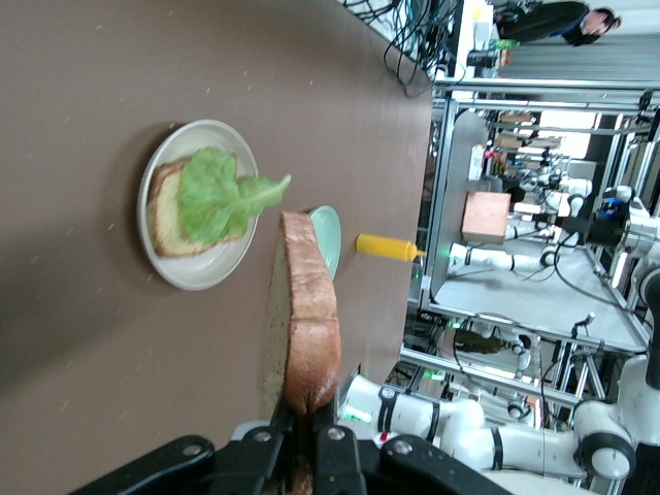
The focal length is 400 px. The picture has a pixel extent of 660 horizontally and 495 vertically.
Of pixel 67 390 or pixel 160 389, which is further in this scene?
pixel 160 389

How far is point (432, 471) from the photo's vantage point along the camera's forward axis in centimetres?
9.8

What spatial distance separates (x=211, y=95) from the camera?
0.486 m

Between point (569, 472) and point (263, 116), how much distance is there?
3.635ft

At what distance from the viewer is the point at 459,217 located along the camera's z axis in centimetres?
309.1

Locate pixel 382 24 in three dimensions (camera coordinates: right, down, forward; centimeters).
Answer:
(11.5, -53.8, 93.9)

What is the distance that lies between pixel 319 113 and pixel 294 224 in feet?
1.943

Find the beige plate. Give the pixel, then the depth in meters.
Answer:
[198,271], 0.503 meters

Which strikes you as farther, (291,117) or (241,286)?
(291,117)

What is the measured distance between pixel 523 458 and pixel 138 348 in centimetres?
100.6

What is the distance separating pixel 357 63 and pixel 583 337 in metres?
2.028

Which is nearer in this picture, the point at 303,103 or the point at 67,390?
the point at 67,390

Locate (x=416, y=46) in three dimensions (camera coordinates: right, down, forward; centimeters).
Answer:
(25.2, -62.3, 120.8)

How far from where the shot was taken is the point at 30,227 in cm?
32.6

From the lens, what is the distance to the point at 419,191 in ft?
5.335

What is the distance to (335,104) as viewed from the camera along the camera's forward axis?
797 millimetres

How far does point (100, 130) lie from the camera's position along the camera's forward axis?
0.367 meters

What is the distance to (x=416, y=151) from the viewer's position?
1.472 m
